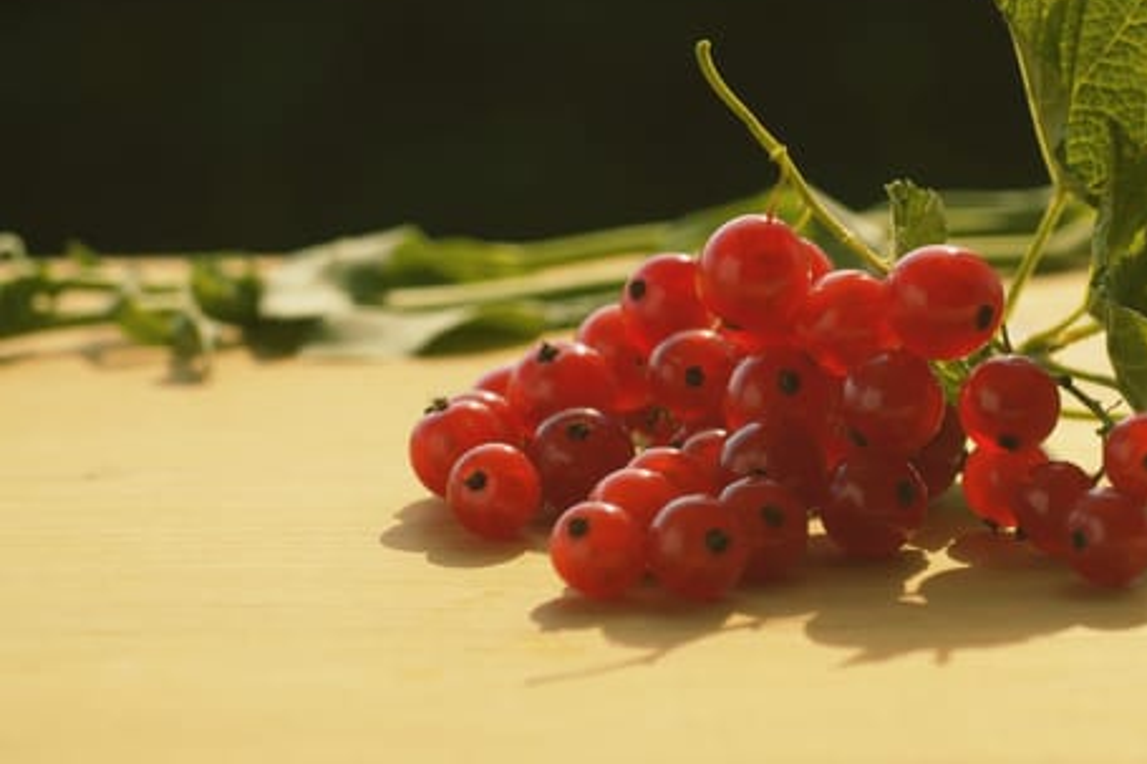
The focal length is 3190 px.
Distance of the spot at pixel (893, 545) from the lens?
A) 10.5 inches
B) 19.6 inches
A

What's the range from the camera to the thin green stem located at (785, 162)?
A) 70.2 inches
B) 37.3 inches
C) 10.5 inches
D) 19.8 inches
C

dist the thin green stem located at (785, 162) to the bunch of red currant located at (787, 427)?
A) 0.9 inches
B) 0.4 inches
C) 0.2 inches
A

distance camera the bunch of red currant
A) 16.6 inches
B) 26.0 inches
C) 10.6 inches
C

How far does the camera sit from the red currant berry located at (755, 273)?
A) 10.5 inches
B) 2.8 inches
C) 5.4 inches
D) 1.4 inches
A

